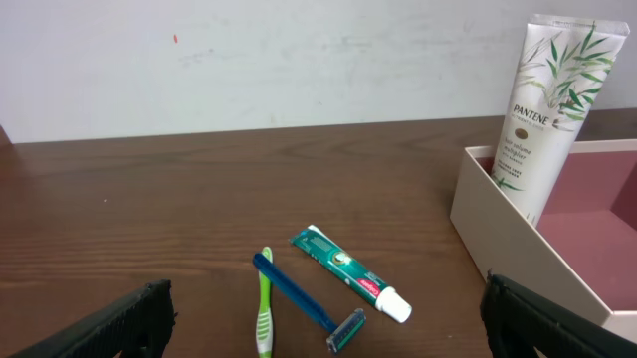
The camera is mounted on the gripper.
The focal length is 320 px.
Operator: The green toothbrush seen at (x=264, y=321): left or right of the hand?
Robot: left
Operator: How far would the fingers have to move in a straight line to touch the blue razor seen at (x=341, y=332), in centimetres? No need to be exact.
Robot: 17 cm
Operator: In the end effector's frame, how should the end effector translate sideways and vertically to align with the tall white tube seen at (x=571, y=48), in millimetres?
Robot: right: 171 mm, up: 57 mm
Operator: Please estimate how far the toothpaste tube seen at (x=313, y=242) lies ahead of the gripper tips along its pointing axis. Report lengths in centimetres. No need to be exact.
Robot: 20 cm
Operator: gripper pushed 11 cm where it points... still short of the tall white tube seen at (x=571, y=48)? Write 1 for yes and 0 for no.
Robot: 1
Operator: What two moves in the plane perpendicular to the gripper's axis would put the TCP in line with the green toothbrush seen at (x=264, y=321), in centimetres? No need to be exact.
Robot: left: 4 cm, down: 14 cm
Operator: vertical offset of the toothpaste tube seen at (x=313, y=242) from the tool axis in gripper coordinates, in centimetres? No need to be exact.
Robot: down: 13 cm
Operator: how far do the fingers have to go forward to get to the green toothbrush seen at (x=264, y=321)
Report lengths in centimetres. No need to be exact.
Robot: 11 cm
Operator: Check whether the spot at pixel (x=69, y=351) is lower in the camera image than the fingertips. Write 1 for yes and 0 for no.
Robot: 1
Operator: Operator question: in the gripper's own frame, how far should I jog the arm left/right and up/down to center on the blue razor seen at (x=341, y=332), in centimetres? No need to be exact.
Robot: right: 2 cm, down: 14 cm
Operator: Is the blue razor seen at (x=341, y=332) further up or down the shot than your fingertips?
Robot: down
